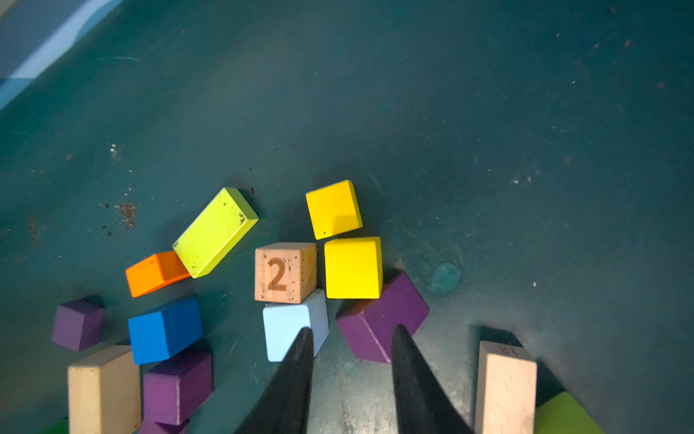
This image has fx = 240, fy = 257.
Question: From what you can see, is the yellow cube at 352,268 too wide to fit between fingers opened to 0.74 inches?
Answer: yes

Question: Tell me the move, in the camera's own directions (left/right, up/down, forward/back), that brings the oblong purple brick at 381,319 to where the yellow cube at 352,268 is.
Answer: left by 0.6 inches, then up by 1.0 inches, then back by 0.0 inches

